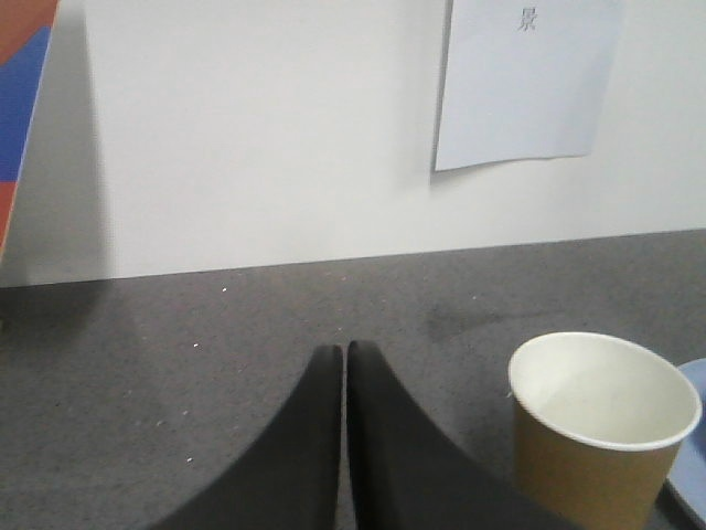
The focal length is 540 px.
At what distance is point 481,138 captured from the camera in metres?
0.632

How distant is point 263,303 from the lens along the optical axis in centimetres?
60.2

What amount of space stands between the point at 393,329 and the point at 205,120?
1.004ft

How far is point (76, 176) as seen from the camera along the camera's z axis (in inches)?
24.33

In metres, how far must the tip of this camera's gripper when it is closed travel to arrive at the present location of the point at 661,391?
0.252

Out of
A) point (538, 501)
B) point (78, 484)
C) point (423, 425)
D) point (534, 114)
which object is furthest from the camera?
point (534, 114)

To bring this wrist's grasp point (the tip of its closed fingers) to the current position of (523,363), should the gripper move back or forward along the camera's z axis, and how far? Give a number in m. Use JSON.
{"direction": "forward", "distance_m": 0.191}

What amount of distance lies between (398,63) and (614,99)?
0.261 meters

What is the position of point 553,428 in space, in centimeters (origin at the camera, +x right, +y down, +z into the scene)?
(10.1, 8.9, 26.2)

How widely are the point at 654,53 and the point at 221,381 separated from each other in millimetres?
588

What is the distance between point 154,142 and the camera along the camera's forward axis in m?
0.611

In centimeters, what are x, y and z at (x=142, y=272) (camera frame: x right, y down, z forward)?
(-24.6, 3.7, 68.0)

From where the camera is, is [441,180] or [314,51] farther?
[441,180]

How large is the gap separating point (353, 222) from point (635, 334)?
1.071 ft

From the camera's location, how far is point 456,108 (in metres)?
0.608

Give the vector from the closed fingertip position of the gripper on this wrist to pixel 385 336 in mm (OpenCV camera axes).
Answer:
(44, 62, 417)

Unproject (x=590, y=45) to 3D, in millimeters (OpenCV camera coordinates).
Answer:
(277, -218, 609)

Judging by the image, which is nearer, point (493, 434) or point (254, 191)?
point (493, 434)

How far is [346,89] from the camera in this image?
60.6 cm

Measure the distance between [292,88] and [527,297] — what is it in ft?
1.124

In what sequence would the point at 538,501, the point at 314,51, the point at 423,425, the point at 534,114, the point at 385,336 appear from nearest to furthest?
the point at 423,425 < the point at 538,501 < the point at 385,336 < the point at 314,51 < the point at 534,114

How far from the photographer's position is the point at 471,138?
0.629 m

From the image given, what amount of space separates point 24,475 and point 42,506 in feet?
0.122

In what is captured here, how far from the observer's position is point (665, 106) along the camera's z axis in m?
0.651

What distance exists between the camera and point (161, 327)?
56.6 cm

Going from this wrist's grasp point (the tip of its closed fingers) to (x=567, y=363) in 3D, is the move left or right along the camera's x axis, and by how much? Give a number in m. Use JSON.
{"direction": "right", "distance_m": 0.134}

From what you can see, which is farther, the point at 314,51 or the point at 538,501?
the point at 314,51
